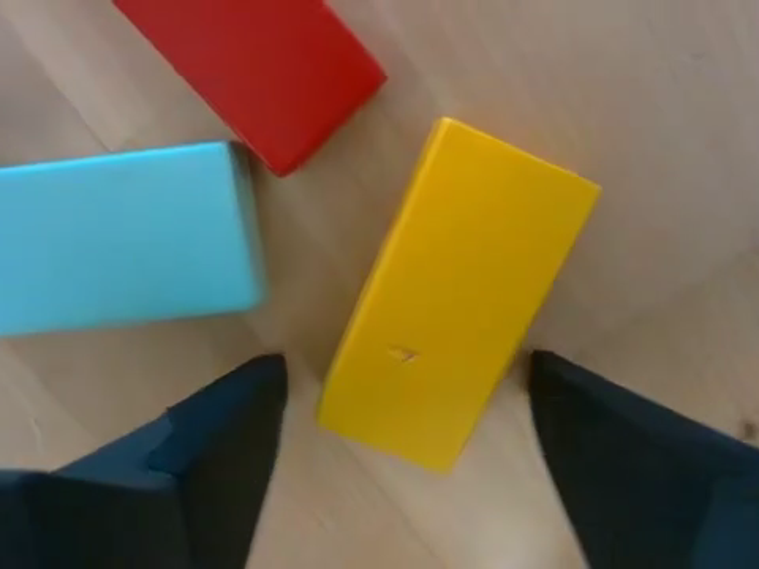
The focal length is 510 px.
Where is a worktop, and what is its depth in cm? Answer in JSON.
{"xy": [731, 188], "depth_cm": 10.3}
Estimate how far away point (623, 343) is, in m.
0.111
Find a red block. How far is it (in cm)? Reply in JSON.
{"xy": [255, 64], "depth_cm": 8.6}
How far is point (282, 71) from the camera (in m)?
0.086
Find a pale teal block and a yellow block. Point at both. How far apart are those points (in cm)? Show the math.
Pale teal block: at (33, 245), depth: about 9.5 cm
Yellow block: at (460, 293), depth: about 9.4 cm
Offset in the image plane: about 8.0 cm
Depth offset = 9.5 - 9.4 = 0.1 cm
Total distance = sqrt(offset in the image plane^2 + depth offset^2) = sqrt(8.0^2 + 0.1^2) = 8.0 cm
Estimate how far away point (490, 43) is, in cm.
9.7
